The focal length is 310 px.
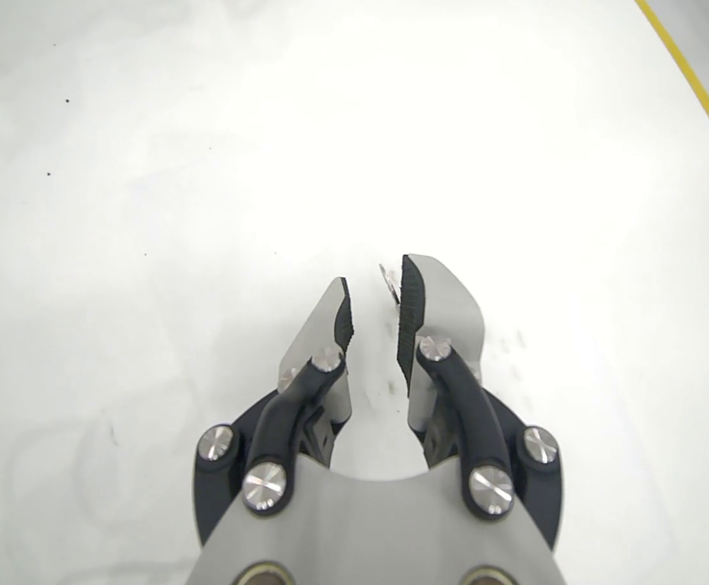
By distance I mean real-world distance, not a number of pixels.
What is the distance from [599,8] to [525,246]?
0.213m

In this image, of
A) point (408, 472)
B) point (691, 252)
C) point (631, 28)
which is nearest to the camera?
point (408, 472)

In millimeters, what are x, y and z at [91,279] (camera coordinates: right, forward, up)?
(-132, 151, 7)

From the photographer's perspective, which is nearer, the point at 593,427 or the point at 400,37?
the point at 593,427

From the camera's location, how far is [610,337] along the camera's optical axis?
0.161 metres

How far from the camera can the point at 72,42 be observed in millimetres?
168

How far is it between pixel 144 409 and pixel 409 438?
0.126m

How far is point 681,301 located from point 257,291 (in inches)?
9.71

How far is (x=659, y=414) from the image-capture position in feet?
0.516

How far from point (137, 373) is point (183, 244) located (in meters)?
0.066

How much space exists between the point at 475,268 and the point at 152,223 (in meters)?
0.171

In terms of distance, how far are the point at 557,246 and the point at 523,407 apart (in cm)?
9.1

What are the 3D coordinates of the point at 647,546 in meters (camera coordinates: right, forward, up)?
(0.159, 0.148, -0.140)

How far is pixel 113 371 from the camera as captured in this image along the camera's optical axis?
0.480 feet

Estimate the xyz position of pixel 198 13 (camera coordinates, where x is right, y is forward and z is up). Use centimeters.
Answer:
(-9.8, 17.4, 17.4)

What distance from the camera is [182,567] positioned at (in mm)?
136

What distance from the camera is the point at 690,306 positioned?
6.58 inches

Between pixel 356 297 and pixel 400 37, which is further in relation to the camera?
pixel 400 37

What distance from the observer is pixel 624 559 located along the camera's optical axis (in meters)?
0.147

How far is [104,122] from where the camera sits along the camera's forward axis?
0.162 meters

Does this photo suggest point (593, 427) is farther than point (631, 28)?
No

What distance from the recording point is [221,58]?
0.170 metres

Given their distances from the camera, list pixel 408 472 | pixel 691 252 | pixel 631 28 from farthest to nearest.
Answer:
pixel 631 28 → pixel 691 252 → pixel 408 472
